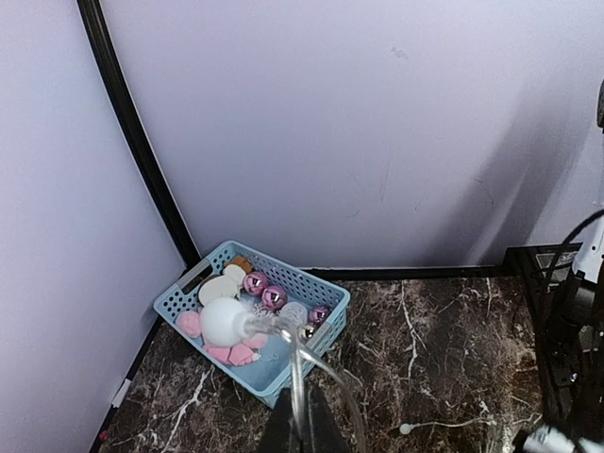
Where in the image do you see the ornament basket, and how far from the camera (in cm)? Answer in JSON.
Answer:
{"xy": [260, 368], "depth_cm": 49.0}

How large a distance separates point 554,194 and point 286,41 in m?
0.55

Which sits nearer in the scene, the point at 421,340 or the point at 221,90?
the point at 421,340

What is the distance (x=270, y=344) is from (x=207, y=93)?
17.48 inches

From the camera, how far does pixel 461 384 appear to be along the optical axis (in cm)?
39.4

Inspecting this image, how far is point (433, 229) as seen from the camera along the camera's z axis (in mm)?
591

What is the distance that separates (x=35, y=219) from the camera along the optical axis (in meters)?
0.38

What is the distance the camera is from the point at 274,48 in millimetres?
446

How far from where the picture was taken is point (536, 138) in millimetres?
424

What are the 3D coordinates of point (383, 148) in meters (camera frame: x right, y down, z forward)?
(0.149, -0.131, 0.514)

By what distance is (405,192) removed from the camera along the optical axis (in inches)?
21.90

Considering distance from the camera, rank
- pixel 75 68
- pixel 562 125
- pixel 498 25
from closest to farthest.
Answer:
pixel 498 25 → pixel 562 125 → pixel 75 68

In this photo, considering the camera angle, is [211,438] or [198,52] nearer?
[211,438]

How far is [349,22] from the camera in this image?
0.40 meters

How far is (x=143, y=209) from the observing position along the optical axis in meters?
0.63

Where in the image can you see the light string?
(225, 321)

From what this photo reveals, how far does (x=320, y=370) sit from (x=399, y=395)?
0.13 meters

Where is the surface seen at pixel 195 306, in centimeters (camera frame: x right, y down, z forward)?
(-19.3, 15.5, 60.6)

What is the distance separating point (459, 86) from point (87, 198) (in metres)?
0.64
